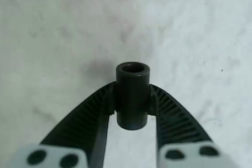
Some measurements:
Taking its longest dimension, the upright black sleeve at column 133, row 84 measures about 0.04 metres.
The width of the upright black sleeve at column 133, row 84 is 0.02 metres.
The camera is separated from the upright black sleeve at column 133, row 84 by 0.11 metres.
